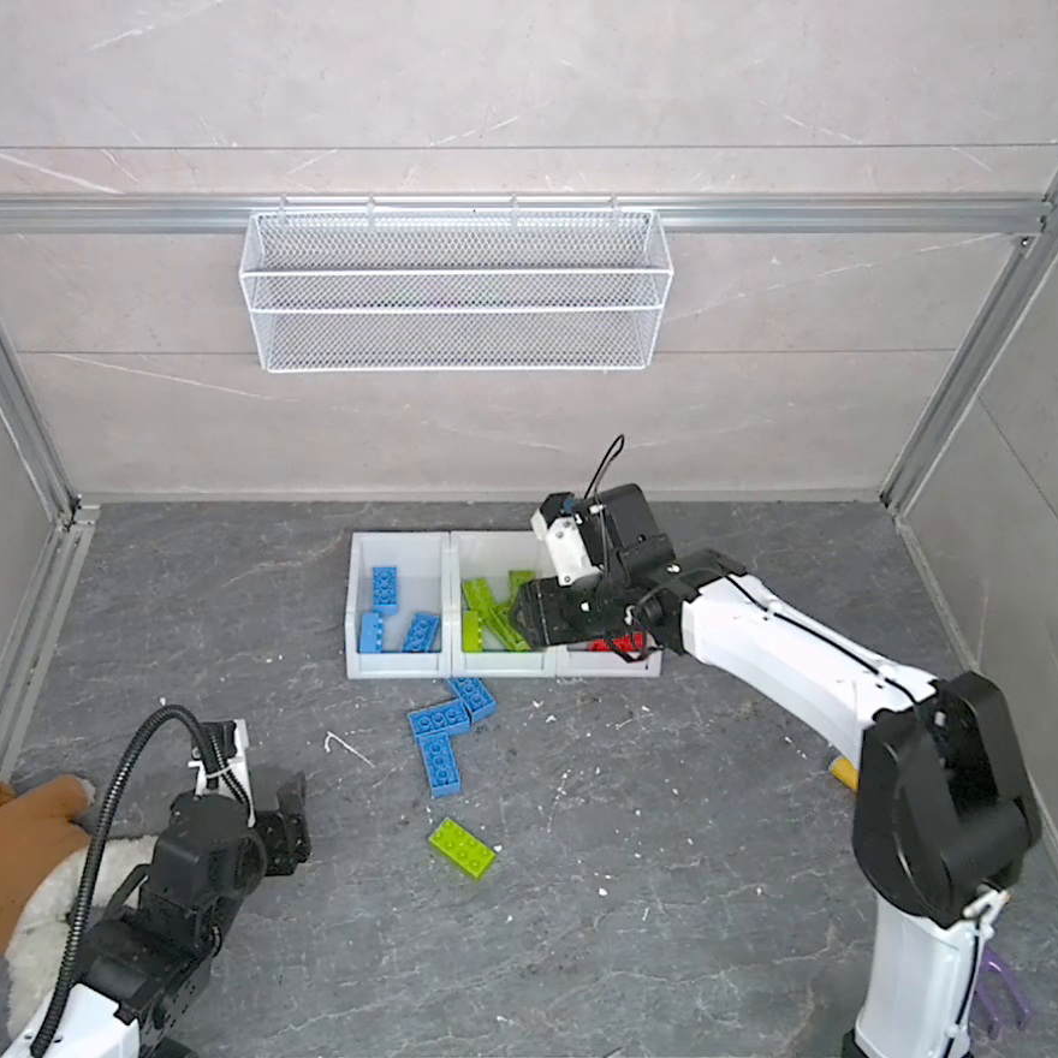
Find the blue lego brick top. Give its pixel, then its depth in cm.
(479, 699), 100.5 cm
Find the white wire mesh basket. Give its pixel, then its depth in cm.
(589, 302), 90.0 cm
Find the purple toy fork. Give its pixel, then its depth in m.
(1016, 1012), 0.809 m
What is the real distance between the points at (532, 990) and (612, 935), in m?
0.096
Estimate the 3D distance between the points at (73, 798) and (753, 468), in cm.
97.0
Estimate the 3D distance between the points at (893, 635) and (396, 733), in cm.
63.6
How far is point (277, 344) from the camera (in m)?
0.988
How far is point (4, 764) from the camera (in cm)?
100.0
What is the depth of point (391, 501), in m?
1.240
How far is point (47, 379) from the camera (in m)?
1.116
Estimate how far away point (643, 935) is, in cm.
85.6
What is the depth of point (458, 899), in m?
0.876
